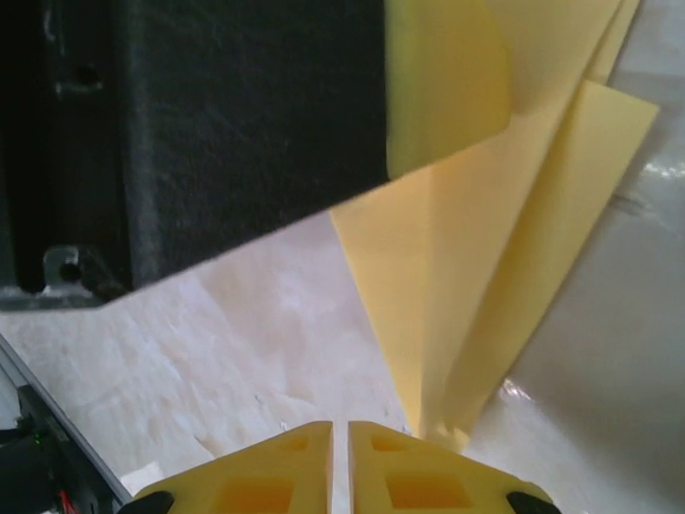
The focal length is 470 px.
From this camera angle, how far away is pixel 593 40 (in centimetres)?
8.4

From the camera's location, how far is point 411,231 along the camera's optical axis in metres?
0.116

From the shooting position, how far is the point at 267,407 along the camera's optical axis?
0.168 metres

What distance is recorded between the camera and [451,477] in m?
0.068

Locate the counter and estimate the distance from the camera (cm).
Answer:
(245,333), 17.2 cm

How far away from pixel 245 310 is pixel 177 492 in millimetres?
109

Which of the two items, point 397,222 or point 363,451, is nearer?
point 363,451

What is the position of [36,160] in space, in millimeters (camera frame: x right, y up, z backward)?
(-35, 11, -53)

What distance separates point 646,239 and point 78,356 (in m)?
0.338

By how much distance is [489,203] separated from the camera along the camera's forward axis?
0.101 meters

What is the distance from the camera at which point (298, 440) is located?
80mm

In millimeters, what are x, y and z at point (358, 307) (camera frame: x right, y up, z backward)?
(5, -14, -132)

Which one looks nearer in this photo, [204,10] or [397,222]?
[204,10]

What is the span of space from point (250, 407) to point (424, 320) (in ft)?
0.299

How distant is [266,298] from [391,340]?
0.177ft

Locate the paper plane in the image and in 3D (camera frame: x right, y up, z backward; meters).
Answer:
(493, 274), at (0.033, -0.004, -0.102)

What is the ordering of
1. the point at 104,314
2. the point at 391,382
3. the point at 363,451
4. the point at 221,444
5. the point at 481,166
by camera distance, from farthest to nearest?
1. the point at 104,314
2. the point at 221,444
3. the point at 391,382
4. the point at 481,166
5. the point at 363,451

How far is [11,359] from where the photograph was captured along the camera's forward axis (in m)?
0.469

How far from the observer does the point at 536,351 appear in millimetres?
98
